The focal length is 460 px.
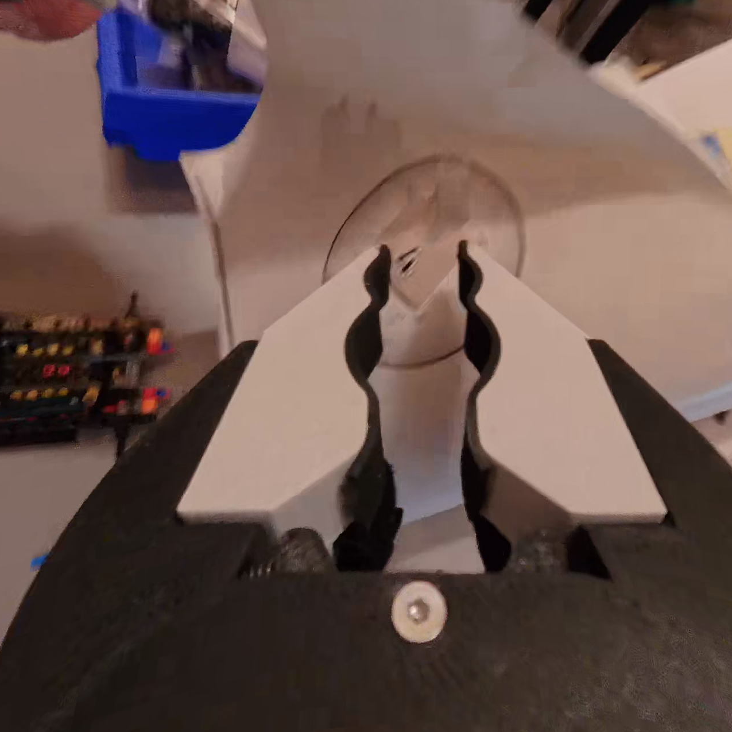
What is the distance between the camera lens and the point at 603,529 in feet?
0.204

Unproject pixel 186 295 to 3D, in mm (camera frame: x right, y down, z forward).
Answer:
(-141, -61, 390)

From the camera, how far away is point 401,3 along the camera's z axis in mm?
120

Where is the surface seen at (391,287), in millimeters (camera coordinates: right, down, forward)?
(11, -30, 166)

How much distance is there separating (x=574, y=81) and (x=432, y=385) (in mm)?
105

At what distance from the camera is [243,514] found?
0.069 metres

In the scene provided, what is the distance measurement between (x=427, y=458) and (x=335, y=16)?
0.480 feet

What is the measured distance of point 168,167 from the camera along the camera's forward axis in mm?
400

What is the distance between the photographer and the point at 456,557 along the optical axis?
196 mm

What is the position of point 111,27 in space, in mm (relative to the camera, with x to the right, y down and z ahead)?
(-196, -265, 351)

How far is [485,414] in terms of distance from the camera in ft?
0.256

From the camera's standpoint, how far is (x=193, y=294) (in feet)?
1.286

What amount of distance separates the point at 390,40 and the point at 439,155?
0.041 metres

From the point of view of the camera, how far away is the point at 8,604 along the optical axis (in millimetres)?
344

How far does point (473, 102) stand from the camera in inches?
5.39

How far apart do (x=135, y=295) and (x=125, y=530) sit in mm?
338
